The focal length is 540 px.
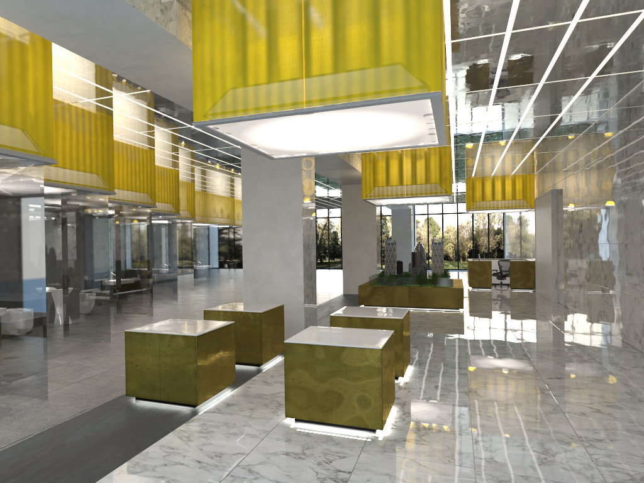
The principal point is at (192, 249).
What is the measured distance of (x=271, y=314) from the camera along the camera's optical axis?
11.2 meters

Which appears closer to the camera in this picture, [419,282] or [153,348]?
[153,348]

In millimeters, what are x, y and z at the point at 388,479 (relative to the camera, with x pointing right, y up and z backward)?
(2063, -2420, -5651)

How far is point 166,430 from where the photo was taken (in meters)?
7.25

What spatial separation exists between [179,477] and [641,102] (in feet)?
42.3

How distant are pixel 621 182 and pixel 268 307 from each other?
9.55 meters

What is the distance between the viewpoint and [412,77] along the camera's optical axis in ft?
20.0

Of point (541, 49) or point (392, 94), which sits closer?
point (392, 94)

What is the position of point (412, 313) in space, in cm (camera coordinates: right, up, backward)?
(775, -224, -1886)

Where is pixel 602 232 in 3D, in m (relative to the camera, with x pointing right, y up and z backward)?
(11.41, 0.48, -14.89)

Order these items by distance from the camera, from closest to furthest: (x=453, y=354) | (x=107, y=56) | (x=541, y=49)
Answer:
(x=107, y=56), (x=541, y=49), (x=453, y=354)

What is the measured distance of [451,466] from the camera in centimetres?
595

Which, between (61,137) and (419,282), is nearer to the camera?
(61,137)

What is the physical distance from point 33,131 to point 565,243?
20.2 metres

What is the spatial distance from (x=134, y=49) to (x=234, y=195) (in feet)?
95.9

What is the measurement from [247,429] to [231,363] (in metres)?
2.03

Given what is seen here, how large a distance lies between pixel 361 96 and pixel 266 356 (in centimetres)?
610

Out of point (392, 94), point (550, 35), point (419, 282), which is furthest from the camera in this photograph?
point (419, 282)

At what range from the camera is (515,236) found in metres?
37.0

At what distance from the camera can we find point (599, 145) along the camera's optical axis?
15.2 m

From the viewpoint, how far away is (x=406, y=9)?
6.10 metres

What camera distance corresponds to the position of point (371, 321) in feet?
32.0

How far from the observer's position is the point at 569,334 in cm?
1417
